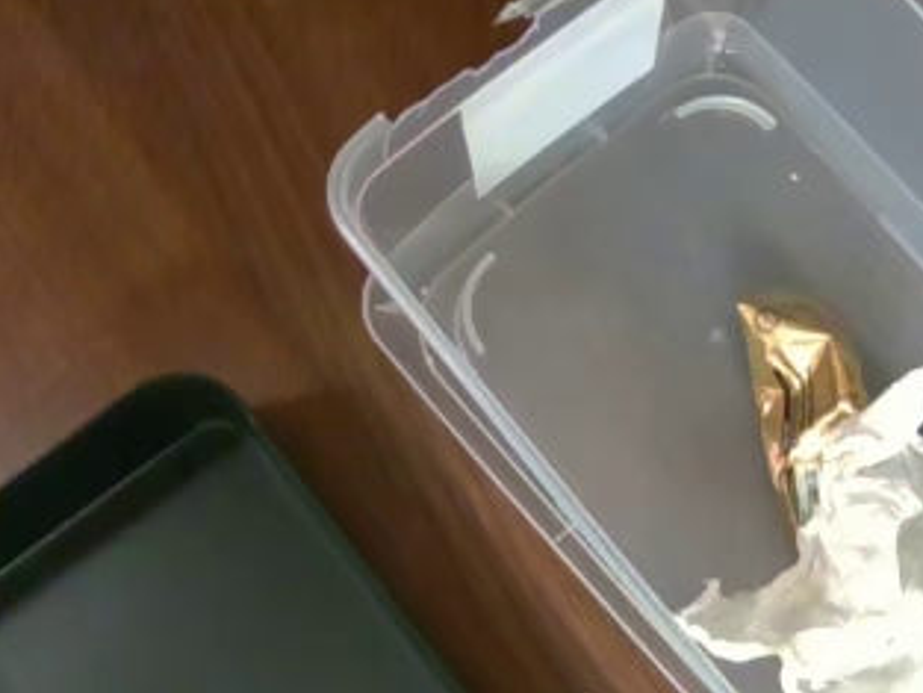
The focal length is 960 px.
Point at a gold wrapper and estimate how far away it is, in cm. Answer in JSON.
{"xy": [803, 364], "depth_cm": 33.3}
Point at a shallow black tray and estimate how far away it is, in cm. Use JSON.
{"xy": [143, 608], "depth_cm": 33.6}
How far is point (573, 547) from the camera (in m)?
0.350
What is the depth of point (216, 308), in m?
0.354
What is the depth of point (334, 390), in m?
0.353
